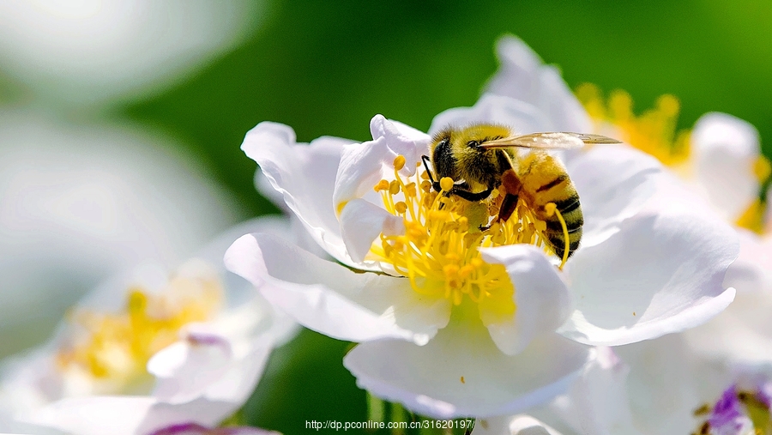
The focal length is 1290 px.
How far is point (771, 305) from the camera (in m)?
0.11
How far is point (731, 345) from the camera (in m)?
0.11
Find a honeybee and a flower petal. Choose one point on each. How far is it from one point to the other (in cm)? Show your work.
Honeybee: pixel (514, 173), depth: about 9.5 cm
Flower petal: pixel (465, 372), depth: about 9.1 cm
Gap across the image: about 1.5 cm
Depth gap = 9.5 - 9.1 = 0.4 cm
Straight-line distance = sqrt(gap across the image^2 + depth gap^2) = sqrt(1.5^2 + 0.4^2) = 1.6 cm
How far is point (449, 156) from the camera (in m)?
0.10
